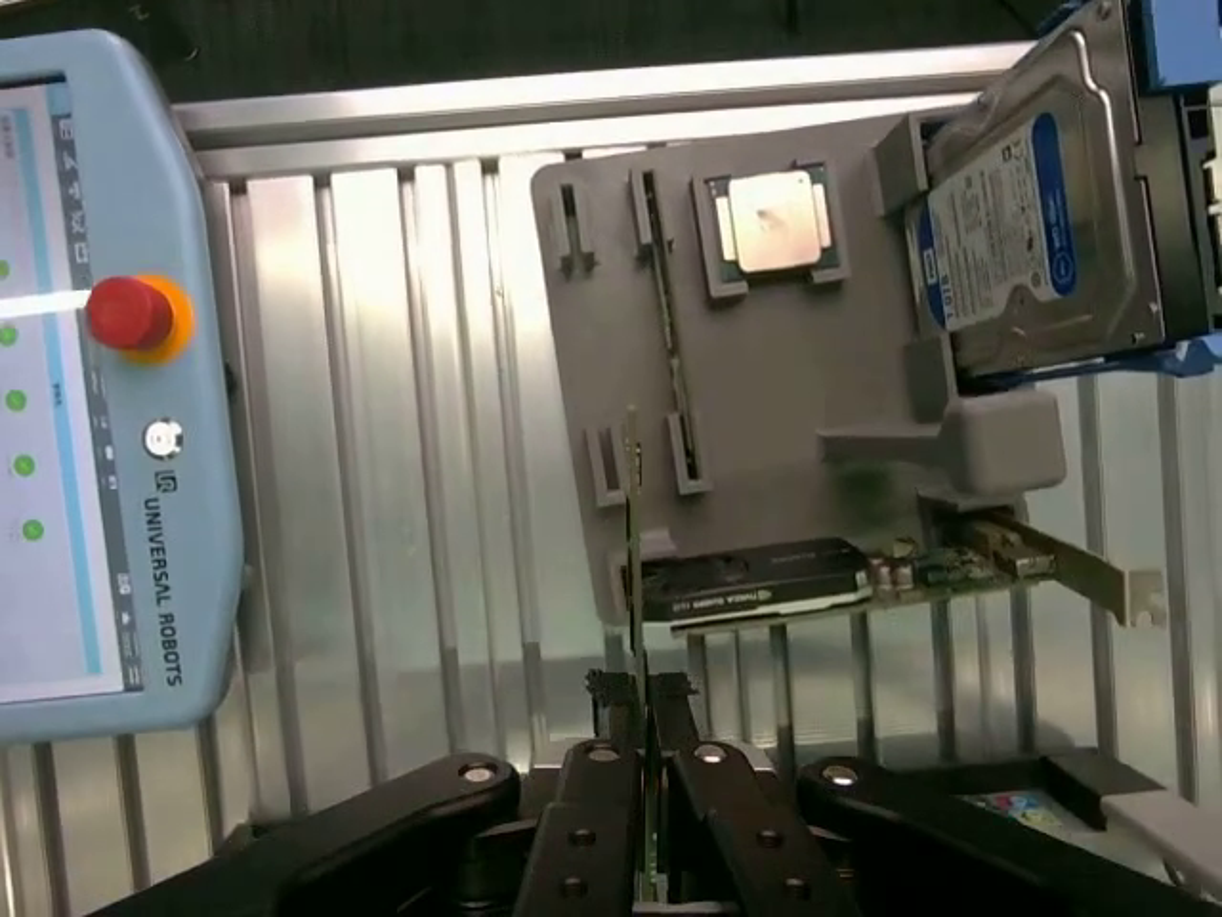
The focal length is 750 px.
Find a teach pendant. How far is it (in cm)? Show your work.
Pixel: (98, 480)
Edge pixels: (121, 39), (121, 732)
Apparent size = 732 - 39 = 693 px
True size ≈ 29.3 cm
Distance = focal length × true size / apparent size = 750 × 29.3 / 693 = 31.7 cm
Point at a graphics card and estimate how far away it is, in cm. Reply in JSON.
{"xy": [764, 575], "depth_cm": 28.7}
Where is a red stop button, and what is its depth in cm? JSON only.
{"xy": [130, 312], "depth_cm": 29.0}
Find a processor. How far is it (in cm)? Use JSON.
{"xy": [770, 226], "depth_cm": 33.5}
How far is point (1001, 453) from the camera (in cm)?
21.4
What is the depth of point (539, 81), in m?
0.353
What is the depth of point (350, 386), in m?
0.355
